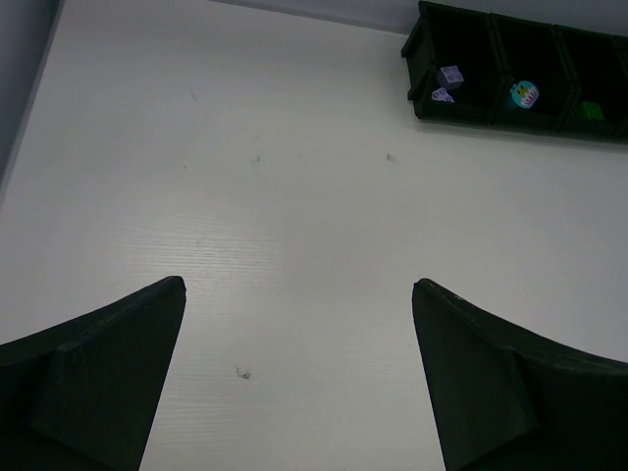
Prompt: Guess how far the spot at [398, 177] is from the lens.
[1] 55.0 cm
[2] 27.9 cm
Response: [1] 55.0 cm

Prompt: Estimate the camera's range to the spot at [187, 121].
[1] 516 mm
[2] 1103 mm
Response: [1] 516 mm

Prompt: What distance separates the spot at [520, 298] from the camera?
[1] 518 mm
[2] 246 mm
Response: [1] 518 mm

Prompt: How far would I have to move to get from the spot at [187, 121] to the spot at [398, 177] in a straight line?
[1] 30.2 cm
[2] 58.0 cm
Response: [1] 30.2 cm

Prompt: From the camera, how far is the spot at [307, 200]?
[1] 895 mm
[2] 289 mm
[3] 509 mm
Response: [3] 509 mm

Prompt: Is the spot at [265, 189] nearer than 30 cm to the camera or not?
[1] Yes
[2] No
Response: [2] No

